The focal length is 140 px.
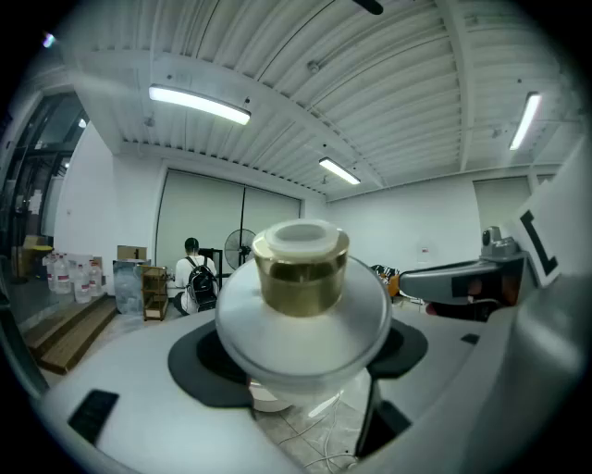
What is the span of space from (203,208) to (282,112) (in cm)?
222.9

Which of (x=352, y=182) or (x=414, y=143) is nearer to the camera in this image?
(x=414, y=143)

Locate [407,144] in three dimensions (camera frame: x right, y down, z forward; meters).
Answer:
(1.790, -1.525, 1.721)

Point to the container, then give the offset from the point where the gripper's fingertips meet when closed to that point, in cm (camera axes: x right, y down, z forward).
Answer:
(302, 297), offset (-0.7, -2.6, -5.0)

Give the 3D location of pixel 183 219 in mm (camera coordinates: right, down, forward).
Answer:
(-2171, -320, 2187)

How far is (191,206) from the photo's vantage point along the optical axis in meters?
2.277

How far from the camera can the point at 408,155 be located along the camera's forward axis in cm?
197.0

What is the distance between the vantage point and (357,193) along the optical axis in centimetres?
357.7

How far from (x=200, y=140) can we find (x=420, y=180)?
14.189 feet

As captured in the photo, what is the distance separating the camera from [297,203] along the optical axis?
13.083 feet

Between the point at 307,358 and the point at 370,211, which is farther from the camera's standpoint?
the point at 370,211

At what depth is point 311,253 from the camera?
0.060 metres

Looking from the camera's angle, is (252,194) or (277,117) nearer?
(277,117)

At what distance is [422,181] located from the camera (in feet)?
7.994

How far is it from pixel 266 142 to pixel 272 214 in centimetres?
175.1

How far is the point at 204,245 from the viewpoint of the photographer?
2.441 metres

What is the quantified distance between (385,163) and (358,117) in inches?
53.46

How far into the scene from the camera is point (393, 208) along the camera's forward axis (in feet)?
9.699
